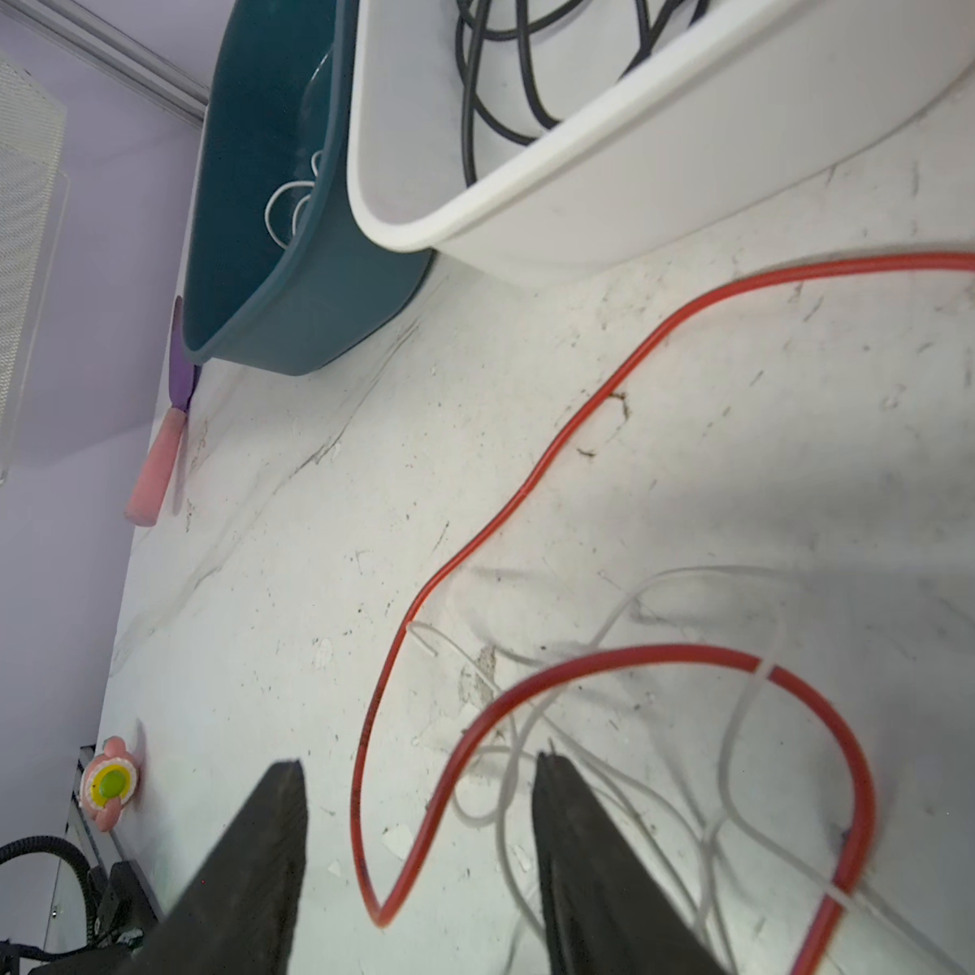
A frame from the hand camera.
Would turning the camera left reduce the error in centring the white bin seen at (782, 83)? no
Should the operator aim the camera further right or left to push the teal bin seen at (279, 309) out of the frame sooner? right
